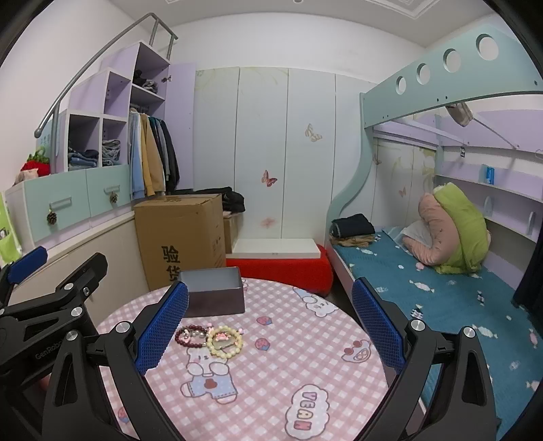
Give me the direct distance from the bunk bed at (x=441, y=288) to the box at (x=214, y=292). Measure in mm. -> 1211
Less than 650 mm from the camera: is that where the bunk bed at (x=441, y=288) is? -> No
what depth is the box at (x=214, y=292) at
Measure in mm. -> 397
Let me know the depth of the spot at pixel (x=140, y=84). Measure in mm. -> 1056
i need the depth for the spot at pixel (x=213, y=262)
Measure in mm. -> 1098
